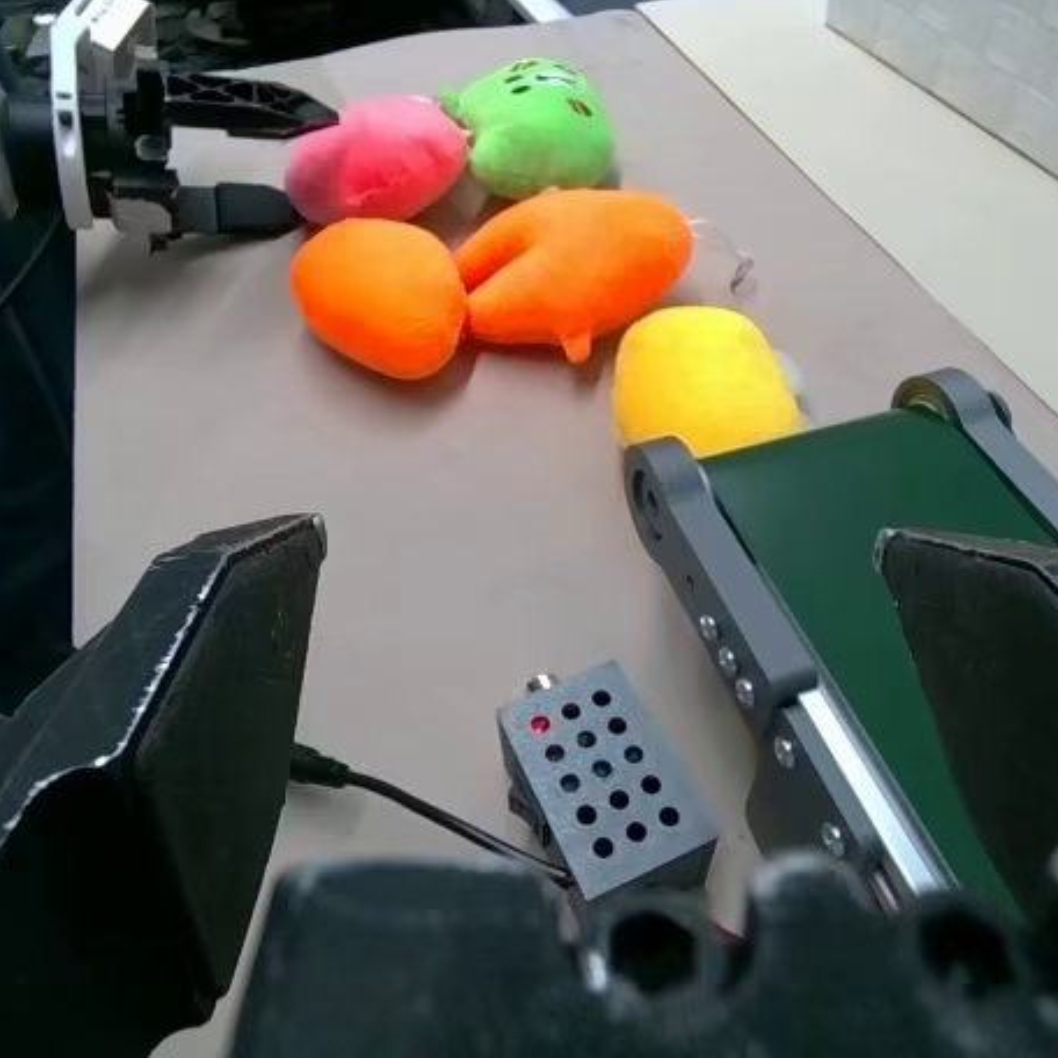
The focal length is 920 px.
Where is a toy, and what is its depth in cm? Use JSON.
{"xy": [537, 119], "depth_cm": 45.7}
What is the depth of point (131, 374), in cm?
40.3
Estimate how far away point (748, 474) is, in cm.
27.3
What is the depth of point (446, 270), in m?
0.392
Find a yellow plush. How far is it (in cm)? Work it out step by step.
Pixel: (701, 379)
Edge pixels: (612, 402), (778, 358)
Span in the image = √((778 − 612)² + (402 − 358)²) = 172 px
Physical span ≈ 6.5 cm
Depth = focal length × physical span ÷ span in the image = 920 × 6.5 ÷ 172 = 34.8 cm
